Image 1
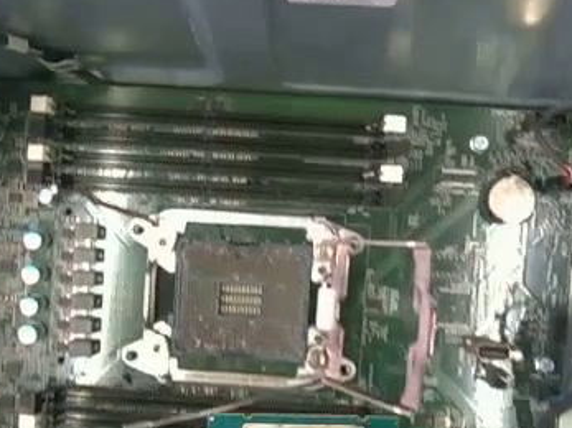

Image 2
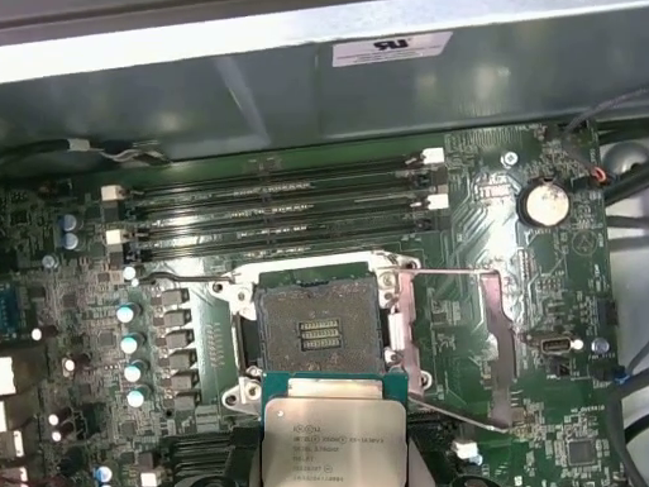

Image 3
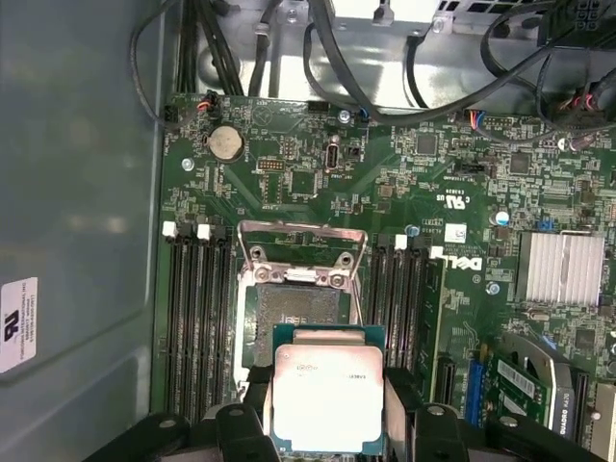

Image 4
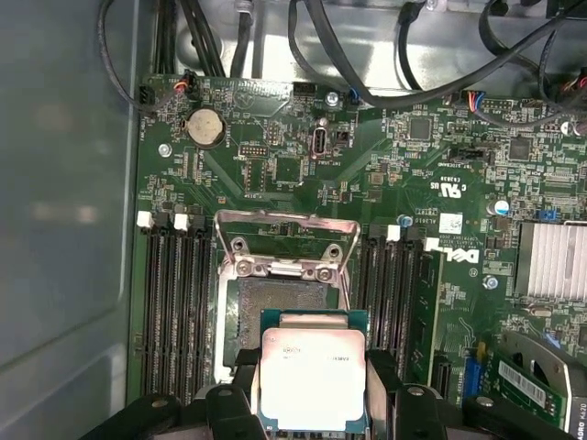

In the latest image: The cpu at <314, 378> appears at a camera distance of 0.14 m.
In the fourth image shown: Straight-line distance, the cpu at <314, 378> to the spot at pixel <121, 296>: 0.13 m.
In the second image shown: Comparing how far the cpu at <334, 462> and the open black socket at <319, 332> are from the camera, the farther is the open black socket.
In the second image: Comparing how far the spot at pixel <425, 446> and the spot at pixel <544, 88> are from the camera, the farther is the spot at pixel <544, 88>.
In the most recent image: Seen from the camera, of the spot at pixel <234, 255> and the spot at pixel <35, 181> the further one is the spot at pixel <234, 255>.
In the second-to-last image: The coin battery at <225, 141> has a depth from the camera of 0.23 m.
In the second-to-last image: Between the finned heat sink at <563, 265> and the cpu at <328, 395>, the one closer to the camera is the cpu.
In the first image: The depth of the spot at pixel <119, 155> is 0.29 m.
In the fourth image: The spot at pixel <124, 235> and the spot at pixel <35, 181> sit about 0.08 m from each other.
